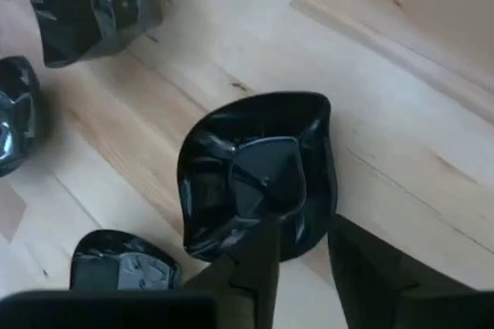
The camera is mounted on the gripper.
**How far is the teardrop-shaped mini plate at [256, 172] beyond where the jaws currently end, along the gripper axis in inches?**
roughly 2 in

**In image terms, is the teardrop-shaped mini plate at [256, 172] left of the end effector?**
yes

